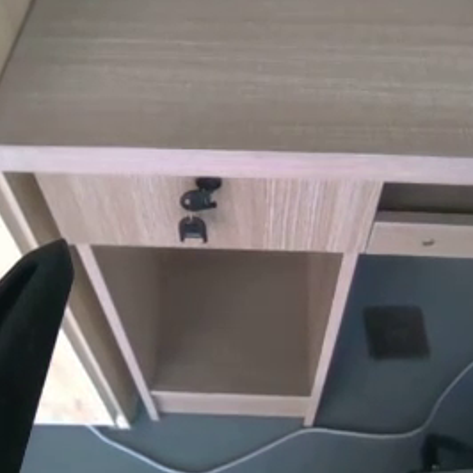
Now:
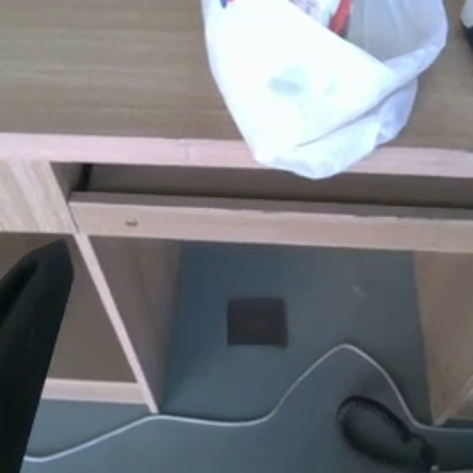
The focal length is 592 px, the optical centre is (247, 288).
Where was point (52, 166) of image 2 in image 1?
[384, 186]
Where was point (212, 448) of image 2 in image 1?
[371, 462]
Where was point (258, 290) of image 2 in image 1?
[393, 299]
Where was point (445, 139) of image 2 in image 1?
out of view
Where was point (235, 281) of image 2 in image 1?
[368, 290]
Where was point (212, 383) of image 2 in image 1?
[361, 394]
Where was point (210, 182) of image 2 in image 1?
out of view
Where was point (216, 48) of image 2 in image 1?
out of view
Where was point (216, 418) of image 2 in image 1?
[370, 431]
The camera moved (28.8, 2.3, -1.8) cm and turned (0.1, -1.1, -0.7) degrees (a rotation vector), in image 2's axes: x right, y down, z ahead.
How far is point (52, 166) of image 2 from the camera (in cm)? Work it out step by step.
In image 1: (384, 186)
Lens distortion: small
With the camera's turn undone = (384, 186) rotated by (-0.1, 1.1, 0.7) degrees = (397, 188)
Shift in x = 397 - 52 = 345 px
Pixels from centre = 397 - 247 = 150 px
Depth = (focal length * move right - pixels from centre * move ahead) / shift = (592 * 28.8 - 150 * (-1.8)) / 345 = (17049.6 - (-270)) / 345 = 17319.6 / 345 = 50.2 cm
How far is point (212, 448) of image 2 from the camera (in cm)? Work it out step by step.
In image 1: (371, 462)
Lens distortion: small
With the camera's turn undone = (371, 462) rotated by (-0.1, 1.1, 0.7) degrees = (381, 465)
Shift in x = 381 - 212 = 169 px
Pixels from centre = 381 - 247 = 134 px
Depth = (focal length * move right - pixels from centre * move ahead) / shift = (592 * 28.8 - 134 * (-1.8)) / 169 = (17049.6 - (-241.2)) / 169 = 17290.8 / 169 = 102.3 cm
